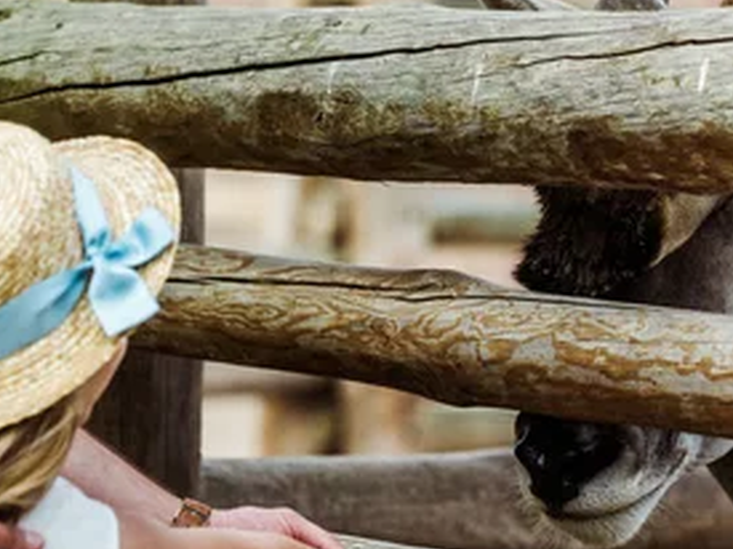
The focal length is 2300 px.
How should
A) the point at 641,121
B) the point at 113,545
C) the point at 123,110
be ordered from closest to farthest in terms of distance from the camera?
1. the point at 113,545
2. the point at 641,121
3. the point at 123,110

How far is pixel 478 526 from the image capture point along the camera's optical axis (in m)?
4.41

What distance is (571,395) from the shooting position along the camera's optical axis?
2892 mm

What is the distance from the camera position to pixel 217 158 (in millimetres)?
3262

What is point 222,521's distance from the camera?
2860 millimetres

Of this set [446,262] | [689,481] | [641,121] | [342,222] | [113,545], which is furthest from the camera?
[446,262]

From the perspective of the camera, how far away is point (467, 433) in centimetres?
862

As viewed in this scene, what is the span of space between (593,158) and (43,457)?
0.88 metres

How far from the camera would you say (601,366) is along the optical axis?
112 inches

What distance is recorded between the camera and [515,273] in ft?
10.7

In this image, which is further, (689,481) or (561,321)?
(689,481)

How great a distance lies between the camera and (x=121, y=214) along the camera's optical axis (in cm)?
225

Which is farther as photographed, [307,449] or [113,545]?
[307,449]

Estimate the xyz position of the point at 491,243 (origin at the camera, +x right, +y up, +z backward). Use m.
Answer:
(0.46, 0.11, -8.51)

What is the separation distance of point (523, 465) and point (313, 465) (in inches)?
45.5

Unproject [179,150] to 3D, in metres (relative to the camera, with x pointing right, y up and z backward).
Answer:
(-0.27, 0.18, -3.28)

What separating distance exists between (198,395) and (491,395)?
786 mm

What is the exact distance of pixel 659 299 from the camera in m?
3.19

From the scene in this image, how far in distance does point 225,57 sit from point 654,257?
64cm

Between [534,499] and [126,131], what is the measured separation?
78cm

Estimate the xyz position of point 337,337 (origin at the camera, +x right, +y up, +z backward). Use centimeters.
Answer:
(-4, -9, -315)

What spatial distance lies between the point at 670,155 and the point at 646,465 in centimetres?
59
